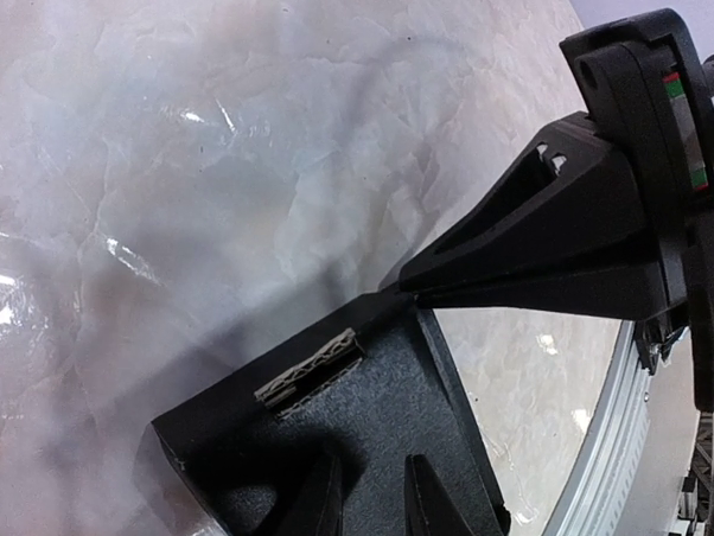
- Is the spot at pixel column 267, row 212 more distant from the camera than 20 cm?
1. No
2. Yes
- 1
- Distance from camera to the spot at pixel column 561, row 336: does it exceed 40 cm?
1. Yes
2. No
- 2
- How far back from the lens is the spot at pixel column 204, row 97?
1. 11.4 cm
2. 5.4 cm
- 1
